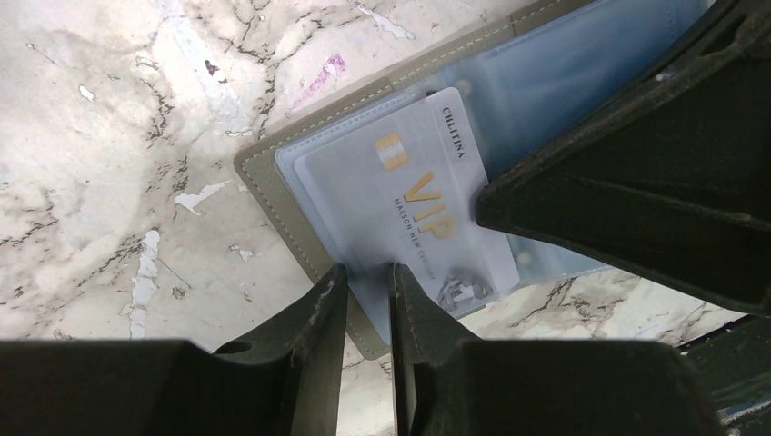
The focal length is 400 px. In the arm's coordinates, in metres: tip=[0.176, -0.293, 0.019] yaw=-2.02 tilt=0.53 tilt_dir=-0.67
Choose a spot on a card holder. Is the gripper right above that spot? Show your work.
Card holder: pixel (531, 82)
Going straight down, the gripper lands at: (370, 271)
Offset right in the image ≈ 0.054 m
Offset up in the image ≈ 0.068 m
Image right, in the arm's axes = (cos(yaw), sin(yaw)) = (cos(-2.02), sin(-2.02)) = (-0.434, -0.901)
Image up, in the arm's axes = (-sin(yaw), cos(yaw)) = (0.901, -0.434)
Move = offset right × image right + offset up × image up = 0.054 × (-0.434, -0.901) + 0.068 × (0.901, -0.434) = (0.038, -0.078) m
Goal = tip + move = (0.176, -0.293) + (0.038, -0.078) = (0.214, -0.371) m
Length of the move = √(0.038² + (-0.078)²) = 0.087 m
Lined up (within 0.02 m)? 0.087 ≥ 0.02, so no
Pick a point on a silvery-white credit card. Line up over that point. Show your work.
Silvery-white credit card: pixel (395, 177)
Going straight down, the gripper lands at: (370, 271)
Offset right in the image ≈ 0.009 m
Offset up in the image ≈ 0.037 m
Image right, in the arm's axes = (cos(yaw), sin(yaw)) = (cos(-2.02), sin(-2.02)) = (-0.434, -0.901)
Image up, in the arm's axes = (-sin(yaw), cos(yaw)) = (0.901, -0.434)
Move = offset right × image right + offset up × image up = 0.009 × (-0.434, -0.901) + 0.037 × (0.901, -0.434) = (0.029, -0.024) m
Goal = tip + move = (0.176, -0.293) + (0.029, -0.024) = (0.205, -0.317) m
Length of the move = √(0.029² + (-0.024)²) = 0.038 m
Lined up before the move (within 0.02 m)? 0.038 ≥ 0.02, so no
